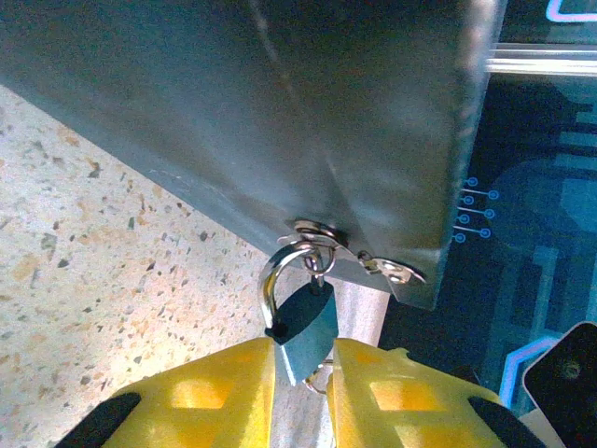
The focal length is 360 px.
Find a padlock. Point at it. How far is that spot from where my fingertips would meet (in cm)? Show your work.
Where the fingertips would meet: at (303, 356), depth ≈ 9.3 cm
Padlock: at (303, 326), depth ≈ 10.1 cm
Ahead = object depth − fingertip depth = 10.1 − 9.3 = 0.8 cm
Right of the fingertips ≈ 0.0 cm
Down from the fingertips ≈ -0.6 cm
Straight-line distance = √(ahead² + right² + down²) = √(0.8² + 0.0² + (-0.6)²) = 1.0 cm
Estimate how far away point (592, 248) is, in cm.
59.1
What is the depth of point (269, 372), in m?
0.079
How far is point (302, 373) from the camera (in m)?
0.107
